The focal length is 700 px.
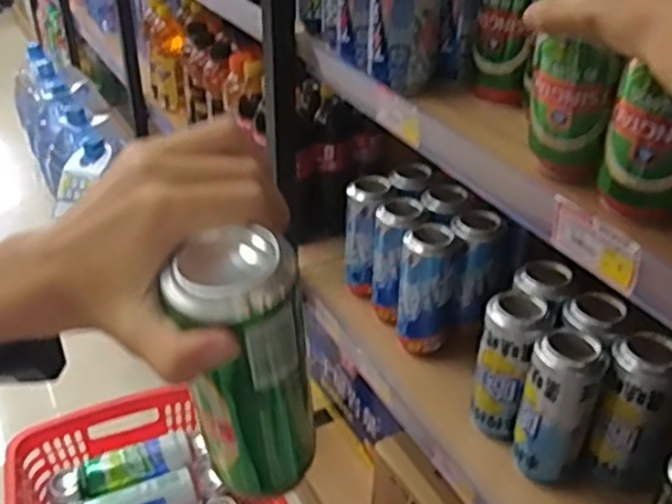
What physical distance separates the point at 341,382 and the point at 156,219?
0.839m

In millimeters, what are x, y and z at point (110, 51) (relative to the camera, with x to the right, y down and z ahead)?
(-620, -550, 1878)

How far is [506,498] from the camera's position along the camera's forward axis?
29.33 inches

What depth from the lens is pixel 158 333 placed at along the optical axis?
0.313 meters

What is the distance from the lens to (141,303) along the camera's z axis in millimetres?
322

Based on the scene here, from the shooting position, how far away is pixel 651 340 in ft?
2.144

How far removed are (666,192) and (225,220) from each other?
1.009 ft

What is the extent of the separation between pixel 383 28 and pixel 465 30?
8.3 centimetres

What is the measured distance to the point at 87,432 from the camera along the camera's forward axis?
1.032 meters

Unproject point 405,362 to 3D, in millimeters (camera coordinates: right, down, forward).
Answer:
(86, 136, 874)

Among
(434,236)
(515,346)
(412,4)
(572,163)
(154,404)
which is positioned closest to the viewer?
(572,163)

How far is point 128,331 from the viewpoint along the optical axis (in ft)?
1.053

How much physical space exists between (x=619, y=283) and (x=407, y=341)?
1.394ft

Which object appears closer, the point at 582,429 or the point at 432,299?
the point at 582,429

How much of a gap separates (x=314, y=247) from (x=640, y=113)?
2.157 ft

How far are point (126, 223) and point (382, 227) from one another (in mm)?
557

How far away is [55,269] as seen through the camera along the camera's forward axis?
1.131 feet

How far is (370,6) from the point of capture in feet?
2.119

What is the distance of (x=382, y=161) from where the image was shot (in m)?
1.064

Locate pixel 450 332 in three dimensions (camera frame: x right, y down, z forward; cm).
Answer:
(14.1, 10.0, 87.6)

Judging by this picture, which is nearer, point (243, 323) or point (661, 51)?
point (243, 323)

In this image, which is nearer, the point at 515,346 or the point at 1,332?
the point at 1,332

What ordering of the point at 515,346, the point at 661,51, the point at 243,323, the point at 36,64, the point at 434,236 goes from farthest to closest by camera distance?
the point at 36,64, the point at 434,236, the point at 515,346, the point at 661,51, the point at 243,323
